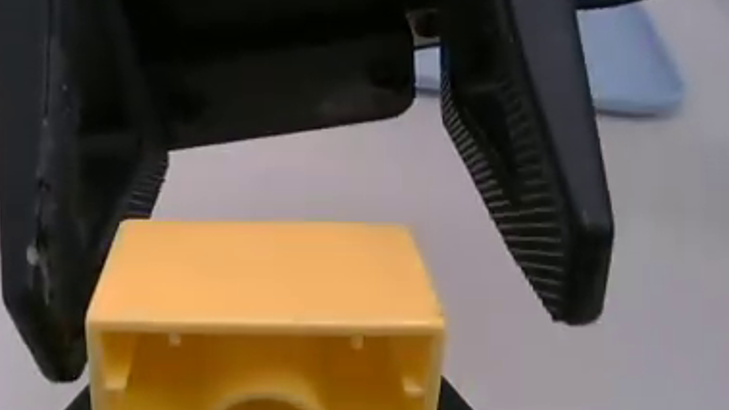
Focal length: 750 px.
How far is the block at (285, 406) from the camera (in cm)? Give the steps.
True span ≈ 3.2 cm
Edges: (91, 406), (435, 406)
Apparent span = 435 − 91 = 344 px
Depth = focal length × true span / apparent span = 750 × 3.2 / 344 = 7.0 cm
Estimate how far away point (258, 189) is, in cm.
42.3
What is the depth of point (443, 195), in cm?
42.2
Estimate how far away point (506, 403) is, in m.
0.311
